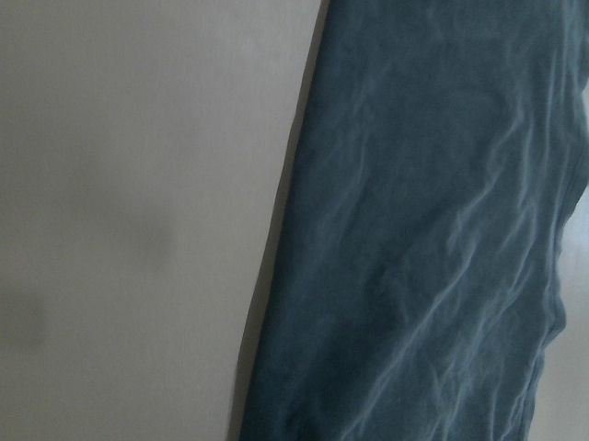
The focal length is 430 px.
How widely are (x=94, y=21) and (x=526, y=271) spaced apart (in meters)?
0.40

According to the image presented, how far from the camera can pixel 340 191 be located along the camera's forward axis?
26.1 centimetres

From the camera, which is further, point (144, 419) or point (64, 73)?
point (144, 419)

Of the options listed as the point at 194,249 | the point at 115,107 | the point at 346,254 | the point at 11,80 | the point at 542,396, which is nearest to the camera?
the point at 11,80

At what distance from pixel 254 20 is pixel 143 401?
0.653ft

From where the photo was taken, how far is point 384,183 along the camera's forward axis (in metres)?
0.28

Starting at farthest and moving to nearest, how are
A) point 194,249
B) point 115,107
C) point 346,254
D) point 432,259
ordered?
1. point 432,259
2. point 346,254
3. point 194,249
4. point 115,107

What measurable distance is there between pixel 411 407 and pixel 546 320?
0.707 ft

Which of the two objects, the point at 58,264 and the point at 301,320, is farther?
the point at 301,320

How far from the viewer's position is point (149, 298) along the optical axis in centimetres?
20.2

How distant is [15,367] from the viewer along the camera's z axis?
6.75 inches

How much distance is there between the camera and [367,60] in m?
0.27

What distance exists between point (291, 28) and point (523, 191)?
267 mm

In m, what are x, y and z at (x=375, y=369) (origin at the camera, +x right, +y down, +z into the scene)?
(0.050, 0.091, 0.266)

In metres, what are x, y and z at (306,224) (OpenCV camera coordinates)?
(0.006, 0.001, 0.249)

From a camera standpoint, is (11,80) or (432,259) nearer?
(11,80)

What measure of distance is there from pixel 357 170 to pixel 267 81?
0.08 meters

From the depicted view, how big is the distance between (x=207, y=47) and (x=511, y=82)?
26.6 cm

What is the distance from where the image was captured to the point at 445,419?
0.33 metres

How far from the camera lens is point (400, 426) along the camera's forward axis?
0.28 metres

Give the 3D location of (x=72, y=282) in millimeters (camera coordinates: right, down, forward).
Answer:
(-95, 25, 182)

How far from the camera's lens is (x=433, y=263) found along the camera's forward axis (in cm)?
30.9

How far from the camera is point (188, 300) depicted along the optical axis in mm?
213
